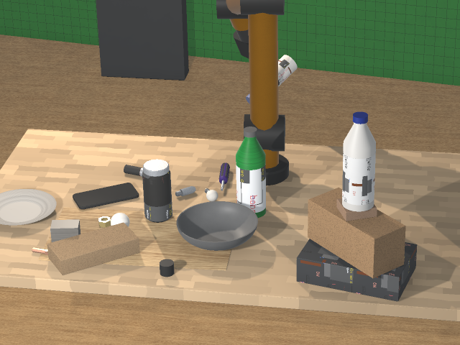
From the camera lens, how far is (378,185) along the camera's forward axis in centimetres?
314.7

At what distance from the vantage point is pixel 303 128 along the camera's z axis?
534.7cm

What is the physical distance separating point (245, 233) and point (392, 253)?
0.387 meters

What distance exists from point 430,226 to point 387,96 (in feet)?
8.753

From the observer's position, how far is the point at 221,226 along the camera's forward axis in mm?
2979

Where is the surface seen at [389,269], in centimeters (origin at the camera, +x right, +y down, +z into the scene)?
(32.4, 19.7, 270.0)

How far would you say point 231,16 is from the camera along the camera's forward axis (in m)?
3.268

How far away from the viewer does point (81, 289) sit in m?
2.811

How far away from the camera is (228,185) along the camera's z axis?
10.367 feet

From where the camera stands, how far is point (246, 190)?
298.7 centimetres

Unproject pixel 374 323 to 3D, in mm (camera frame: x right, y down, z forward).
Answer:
(451, 469, 4133)

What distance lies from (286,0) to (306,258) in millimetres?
3133

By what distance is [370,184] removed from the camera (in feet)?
8.763

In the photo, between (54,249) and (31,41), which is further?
(31,41)

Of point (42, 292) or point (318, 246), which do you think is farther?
point (42, 292)

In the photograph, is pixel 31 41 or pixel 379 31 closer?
pixel 379 31

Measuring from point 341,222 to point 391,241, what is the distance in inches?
4.41
